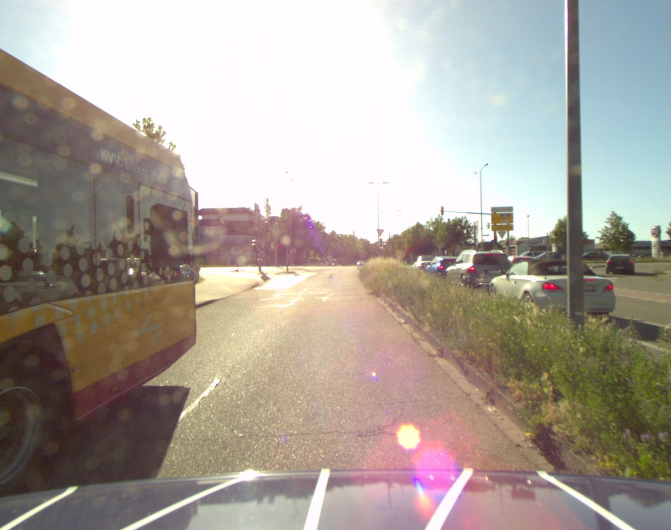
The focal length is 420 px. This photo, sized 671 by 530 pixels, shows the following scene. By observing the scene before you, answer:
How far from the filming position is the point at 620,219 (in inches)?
2880

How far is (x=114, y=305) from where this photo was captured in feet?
13.0

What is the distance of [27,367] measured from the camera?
9.41 ft

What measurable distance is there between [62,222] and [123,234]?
0.73 meters

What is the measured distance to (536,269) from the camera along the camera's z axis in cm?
1025

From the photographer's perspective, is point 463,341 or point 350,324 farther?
point 350,324

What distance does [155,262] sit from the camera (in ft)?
15.5

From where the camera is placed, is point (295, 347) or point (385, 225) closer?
point (295, 347)

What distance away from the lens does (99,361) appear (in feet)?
12.0

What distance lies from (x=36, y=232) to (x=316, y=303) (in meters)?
10.8

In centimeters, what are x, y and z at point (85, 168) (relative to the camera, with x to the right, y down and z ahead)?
(-210, -81, 349)

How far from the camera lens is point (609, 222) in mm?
74654

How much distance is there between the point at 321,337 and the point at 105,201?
534 centimetres

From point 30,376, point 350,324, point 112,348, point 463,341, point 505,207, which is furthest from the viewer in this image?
point 505,207

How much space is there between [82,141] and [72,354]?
71.1 inches

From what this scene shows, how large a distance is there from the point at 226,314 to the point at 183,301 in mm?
7583

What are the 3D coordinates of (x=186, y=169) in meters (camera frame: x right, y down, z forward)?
(-10.31, -6.57, 28.80)

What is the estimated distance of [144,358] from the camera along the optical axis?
4.45m

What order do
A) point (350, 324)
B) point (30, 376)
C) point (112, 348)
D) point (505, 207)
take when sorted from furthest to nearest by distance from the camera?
point (505, 207) > point (350, 324) > point (112, 348) > point (30, 376)

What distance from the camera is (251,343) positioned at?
8.37 meters

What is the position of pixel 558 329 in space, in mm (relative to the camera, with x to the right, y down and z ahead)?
(2717, 784, 5247)

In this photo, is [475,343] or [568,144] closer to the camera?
[568,144]

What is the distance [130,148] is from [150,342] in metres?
2.13
